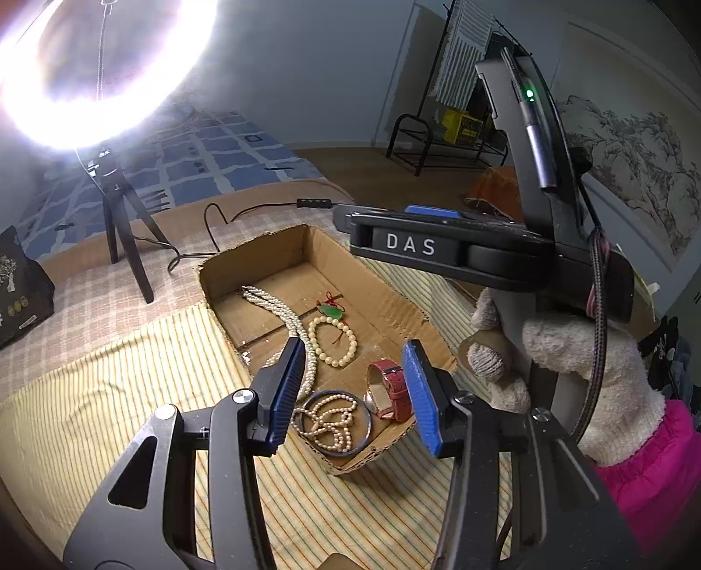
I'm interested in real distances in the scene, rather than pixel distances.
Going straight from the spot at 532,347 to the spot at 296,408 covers 214 mm.
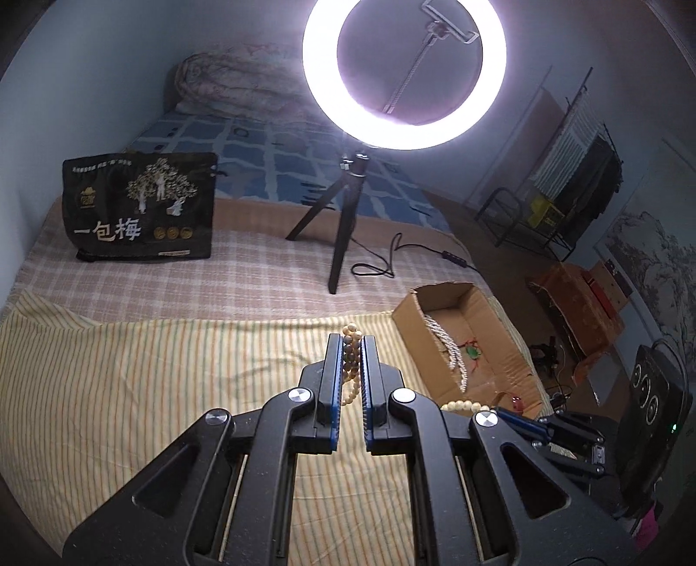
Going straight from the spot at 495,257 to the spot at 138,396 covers 1898 mm.
